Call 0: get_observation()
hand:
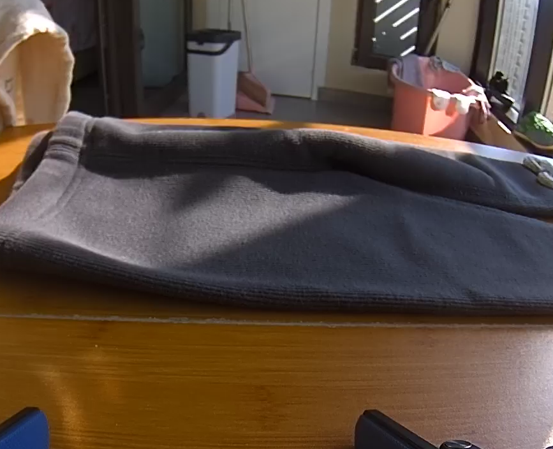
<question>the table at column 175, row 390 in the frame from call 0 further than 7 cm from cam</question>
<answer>Yes</answer>
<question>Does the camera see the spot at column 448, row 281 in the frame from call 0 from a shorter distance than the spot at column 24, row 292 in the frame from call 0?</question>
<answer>No</answer>
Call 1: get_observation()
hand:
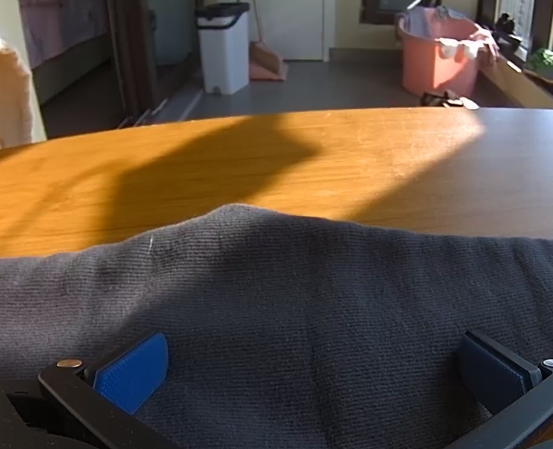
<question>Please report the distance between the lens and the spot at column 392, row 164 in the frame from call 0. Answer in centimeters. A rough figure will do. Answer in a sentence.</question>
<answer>The camera is separated from the spot at column 392, row 164 in the frame from call 0 by 31 cm.</answer>
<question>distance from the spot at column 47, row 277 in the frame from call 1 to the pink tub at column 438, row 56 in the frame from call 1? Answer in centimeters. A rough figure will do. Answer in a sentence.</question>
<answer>The spot at column 47, row 277 in the frame from call 1 and the pink tub at column 438, row 56 in the frame from call 1 are 185 cm apart.</answer>
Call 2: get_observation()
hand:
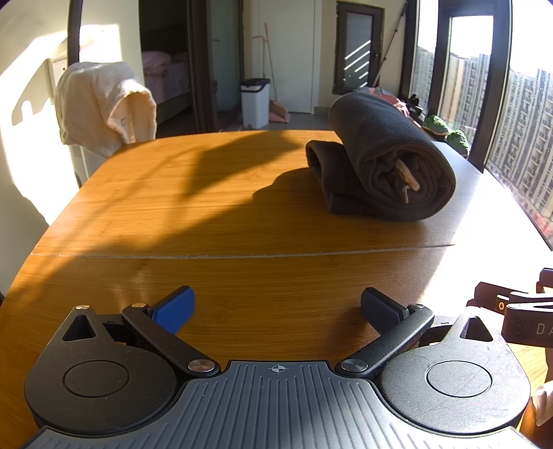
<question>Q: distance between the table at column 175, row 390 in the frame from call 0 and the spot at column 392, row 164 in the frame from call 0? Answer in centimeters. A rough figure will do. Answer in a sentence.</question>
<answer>The actual distance between the table at column 175, row 390 in the frame from call 0 and the spot at column 392, row 164 in the frame from call 0 is close to 21 cm.</answer>
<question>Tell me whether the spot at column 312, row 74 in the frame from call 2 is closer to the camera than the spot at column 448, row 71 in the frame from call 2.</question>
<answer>No</answer>
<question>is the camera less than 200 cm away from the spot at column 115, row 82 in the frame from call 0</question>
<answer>Yes</answer>
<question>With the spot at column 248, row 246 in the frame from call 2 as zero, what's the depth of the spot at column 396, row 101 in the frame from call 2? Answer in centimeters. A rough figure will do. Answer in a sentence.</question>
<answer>Relative to the camera, the spot at column 396, row 101 in the frame from call 2 is deeper than the spot at column 248, row 246 in the frame from call 2 by 160 cm.</answer>
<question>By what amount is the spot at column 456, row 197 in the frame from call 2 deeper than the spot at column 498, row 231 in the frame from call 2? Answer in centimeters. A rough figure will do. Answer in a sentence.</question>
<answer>Behind the spot at column 498, row 231 in the frame from call 2, at a greater camera distance, sits the spot at column 456, row 197 in the frame from call 2, by 5 cm.</answer>
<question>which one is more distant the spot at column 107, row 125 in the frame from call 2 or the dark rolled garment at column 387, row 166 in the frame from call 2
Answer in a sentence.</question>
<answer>Between the spot at column 107, row 125 in the frame from call 2 and the dark rolled garment at column 387, row 166 in the frame from call 2, the more distant from the lens is the spot at column 107, row 125 in the frame from call 2.</answer>
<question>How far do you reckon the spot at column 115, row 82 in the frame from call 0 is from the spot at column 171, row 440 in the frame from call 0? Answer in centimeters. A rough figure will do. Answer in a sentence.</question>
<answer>A string stretched from the spot at column 115, row 82 in the frame from call 0 to the spot at column 171, row 440 in the frame from call 0 would measure 169 cm.</answer>
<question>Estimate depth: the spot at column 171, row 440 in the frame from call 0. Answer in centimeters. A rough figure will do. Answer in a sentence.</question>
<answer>Measured from the camera, the spot at column 171, row 440 in the frame from call 0 is 14 cm away.</answer>
